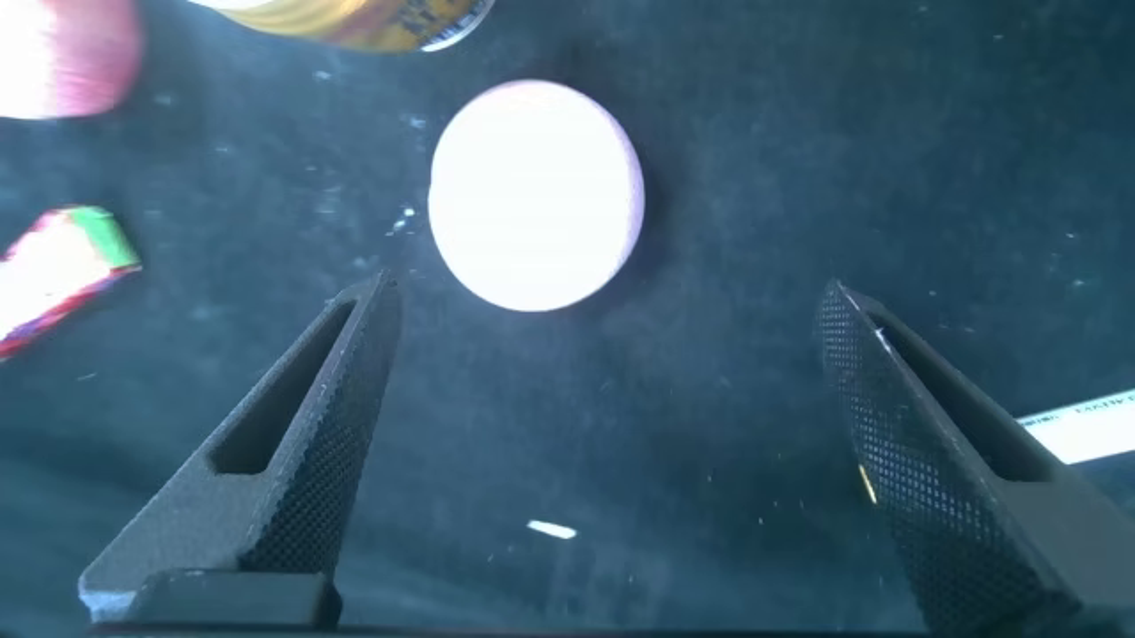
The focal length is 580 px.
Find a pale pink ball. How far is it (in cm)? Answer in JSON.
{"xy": [538, 195], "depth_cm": 16.2}
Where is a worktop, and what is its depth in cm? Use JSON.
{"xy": [745, 160], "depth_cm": 18.6}
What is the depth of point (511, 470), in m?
0.248
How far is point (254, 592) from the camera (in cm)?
6.4
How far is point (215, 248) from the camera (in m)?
0.235
